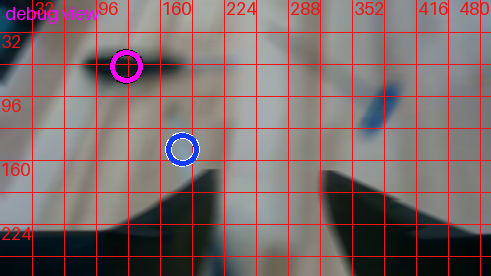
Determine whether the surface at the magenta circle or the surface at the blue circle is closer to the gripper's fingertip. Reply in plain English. Of the two candidates, the surface at the magenta circle and the surface at the blue circle, the one nearest the TCP is the surface at the blue circle.
